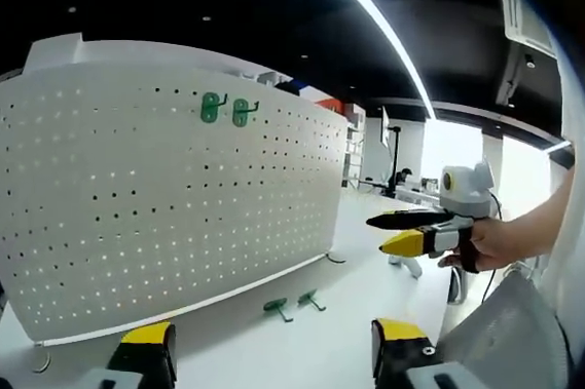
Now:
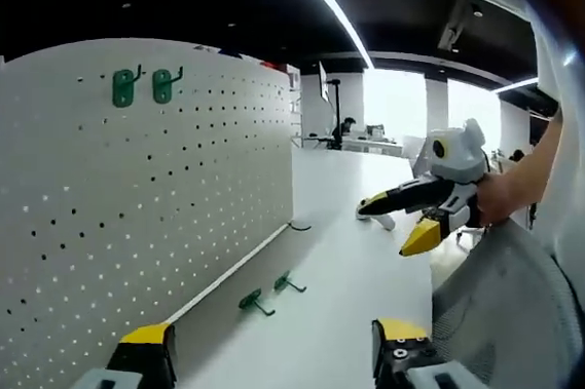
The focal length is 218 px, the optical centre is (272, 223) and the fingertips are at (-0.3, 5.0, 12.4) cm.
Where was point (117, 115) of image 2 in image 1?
[201, 128]
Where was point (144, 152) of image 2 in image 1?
[215, 163]
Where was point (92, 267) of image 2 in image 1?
[134, 240]
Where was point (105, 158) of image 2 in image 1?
[179, 160]
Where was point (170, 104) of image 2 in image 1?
[244, 128]
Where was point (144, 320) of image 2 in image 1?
[165, 300]
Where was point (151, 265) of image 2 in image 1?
[186, 256]
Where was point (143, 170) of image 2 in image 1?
[211, 176]
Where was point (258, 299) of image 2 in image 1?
[282, 307]
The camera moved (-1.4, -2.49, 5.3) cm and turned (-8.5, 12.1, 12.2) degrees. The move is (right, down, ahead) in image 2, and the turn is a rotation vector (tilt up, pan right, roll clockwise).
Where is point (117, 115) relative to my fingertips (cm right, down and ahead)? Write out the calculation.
Same point in image 1: (201, 128)
Lens distortion: too large to triangulate
Depth ≈ 16.2 cm
Right of the camera ≈ -16.0 cm
Down from the camera ≈ -11.2 cm
Offset = (right, down, depth) − fingertips = (-16.0, -11.2, 16.2) − (-0.3, 5.0, 12.4) = (-15.7, -16.2, 3.8) cm
Between the fingers? no
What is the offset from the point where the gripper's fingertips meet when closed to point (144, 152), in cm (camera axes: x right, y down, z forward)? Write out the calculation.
Same point in image 1: (215, 163)
Lens distortion: too large to triangulate
Depth ≈ 20.4 cm
Right of the camera ≈ -14.3 cm
Down from the camera ≈ -8.0 cm
Offset = (right, down, depth) − fingertips = (-14.3, -8.0, 20.4) − (-0.3, 5.0, 12.4) = (-14.0, -13.0, 8.0) cm
Between the fingers? no
